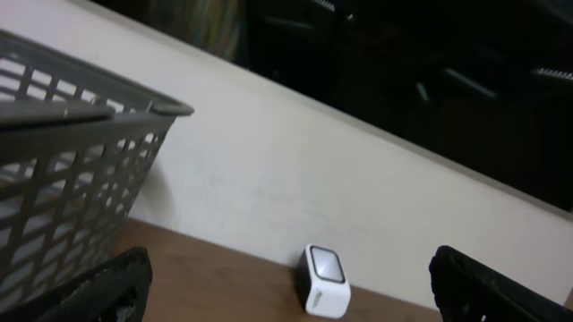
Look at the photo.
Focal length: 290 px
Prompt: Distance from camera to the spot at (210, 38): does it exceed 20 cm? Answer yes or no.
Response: Yes

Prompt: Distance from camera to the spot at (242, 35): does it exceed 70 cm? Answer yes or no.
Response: No

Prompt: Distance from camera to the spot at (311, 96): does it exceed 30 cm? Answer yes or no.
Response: Yes

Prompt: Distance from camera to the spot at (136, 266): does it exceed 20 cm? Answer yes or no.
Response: No

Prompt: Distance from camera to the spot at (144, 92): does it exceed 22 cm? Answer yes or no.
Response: Yes

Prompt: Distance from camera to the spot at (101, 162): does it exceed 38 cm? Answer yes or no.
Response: No

